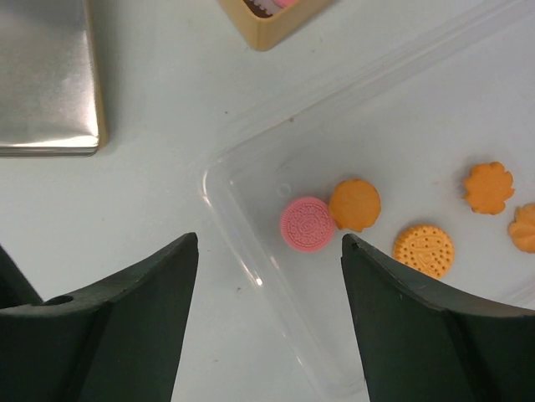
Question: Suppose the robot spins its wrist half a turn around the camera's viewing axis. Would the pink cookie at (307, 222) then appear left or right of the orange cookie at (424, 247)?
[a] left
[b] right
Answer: b

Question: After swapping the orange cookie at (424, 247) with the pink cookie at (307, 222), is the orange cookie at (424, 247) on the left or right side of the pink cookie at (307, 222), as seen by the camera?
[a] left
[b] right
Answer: a

